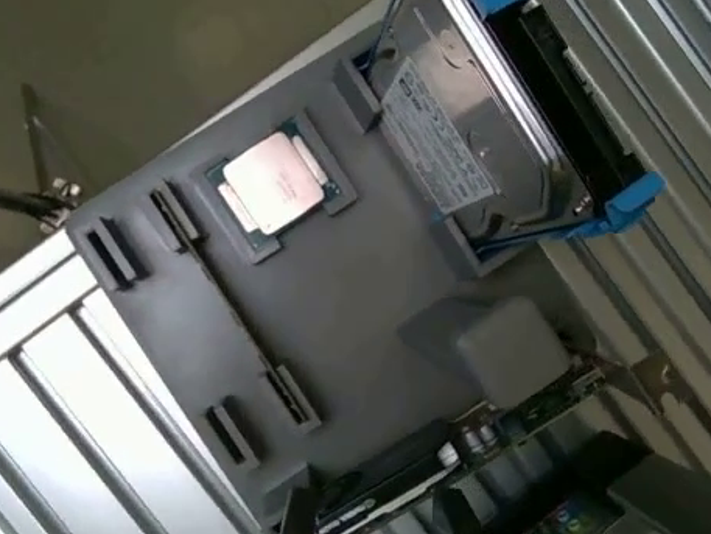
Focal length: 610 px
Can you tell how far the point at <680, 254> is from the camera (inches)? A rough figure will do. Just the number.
14
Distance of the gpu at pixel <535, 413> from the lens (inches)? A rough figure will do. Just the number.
10
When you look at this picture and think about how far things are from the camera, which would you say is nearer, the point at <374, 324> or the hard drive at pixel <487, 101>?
hard drive at pixel <487, 101>
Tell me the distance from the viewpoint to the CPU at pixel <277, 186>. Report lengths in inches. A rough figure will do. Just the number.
12
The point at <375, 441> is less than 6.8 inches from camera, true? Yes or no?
no
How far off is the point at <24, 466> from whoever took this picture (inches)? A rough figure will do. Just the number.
12
